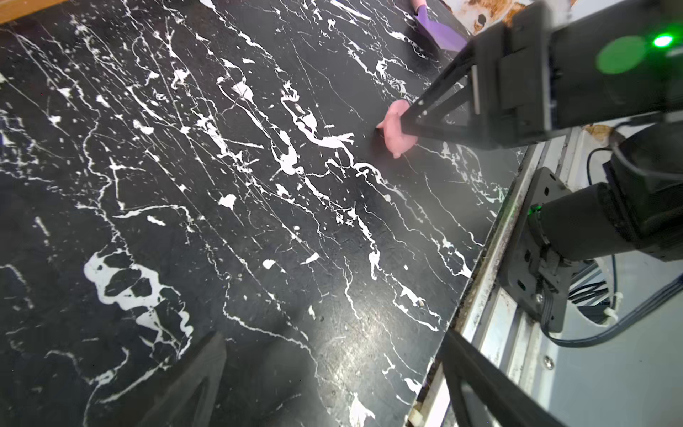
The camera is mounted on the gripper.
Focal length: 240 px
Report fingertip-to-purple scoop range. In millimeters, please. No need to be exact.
403 millimetres

